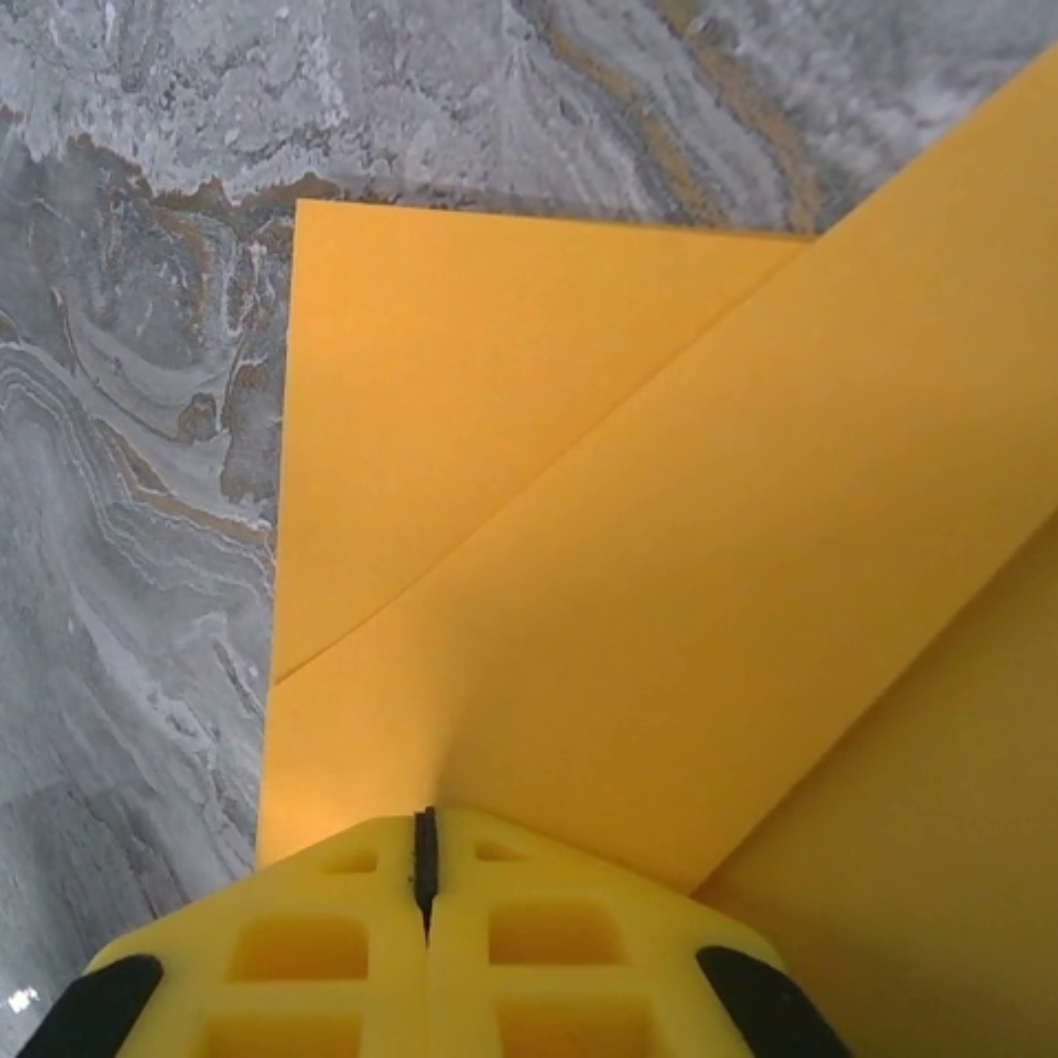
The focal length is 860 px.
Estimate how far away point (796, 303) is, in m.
0.064
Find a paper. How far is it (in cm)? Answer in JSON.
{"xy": [651, 640], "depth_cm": 7.7}
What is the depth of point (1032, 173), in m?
0.054
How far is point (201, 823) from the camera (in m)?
0.131
